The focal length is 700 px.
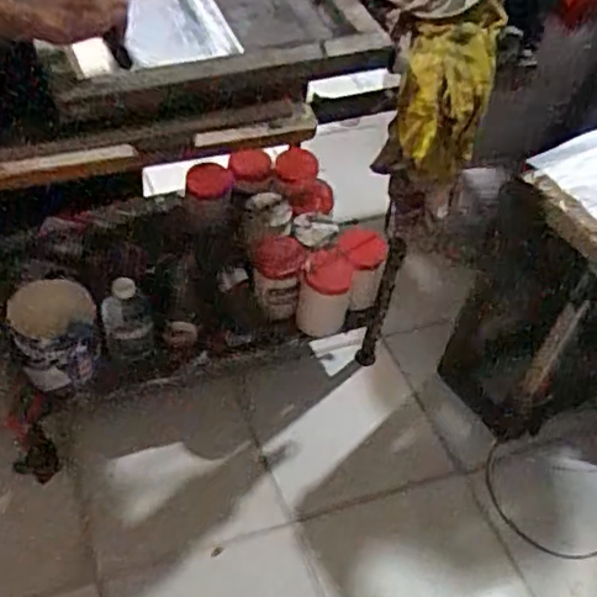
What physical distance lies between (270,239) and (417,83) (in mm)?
501

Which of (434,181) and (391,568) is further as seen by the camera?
(391,568)

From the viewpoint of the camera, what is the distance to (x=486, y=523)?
150.4 cm

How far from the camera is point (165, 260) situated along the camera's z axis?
1.609 metres

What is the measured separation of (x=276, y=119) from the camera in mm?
1022

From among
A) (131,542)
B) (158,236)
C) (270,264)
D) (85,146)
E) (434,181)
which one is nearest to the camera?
(85,146)

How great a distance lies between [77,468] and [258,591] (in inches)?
19.18

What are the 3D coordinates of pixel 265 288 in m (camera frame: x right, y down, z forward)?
(-0.070, -0.018, 1.487)

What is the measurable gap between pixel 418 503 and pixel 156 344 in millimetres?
667

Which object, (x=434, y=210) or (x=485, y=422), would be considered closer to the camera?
(x=434, y=210)

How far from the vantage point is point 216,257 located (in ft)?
5.206

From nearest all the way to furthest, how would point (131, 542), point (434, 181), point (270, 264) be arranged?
point (434, 181) < point (131, 542) < point (270, 264)

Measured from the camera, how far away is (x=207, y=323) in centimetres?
155.6

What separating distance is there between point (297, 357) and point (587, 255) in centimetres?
63.3

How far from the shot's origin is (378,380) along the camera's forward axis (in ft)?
5.535

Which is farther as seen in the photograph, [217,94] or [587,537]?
[587,537]

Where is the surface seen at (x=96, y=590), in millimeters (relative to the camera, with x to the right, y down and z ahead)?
(-393, 563, 1272)

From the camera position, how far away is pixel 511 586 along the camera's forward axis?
1405 mm

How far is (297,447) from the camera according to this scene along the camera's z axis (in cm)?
153.4

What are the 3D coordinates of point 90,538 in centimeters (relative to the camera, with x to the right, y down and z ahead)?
(-42.9, 49.1, 136.6)

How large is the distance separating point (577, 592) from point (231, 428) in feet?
2.663

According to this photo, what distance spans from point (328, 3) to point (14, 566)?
1.183 metres

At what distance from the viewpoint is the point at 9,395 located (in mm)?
1538
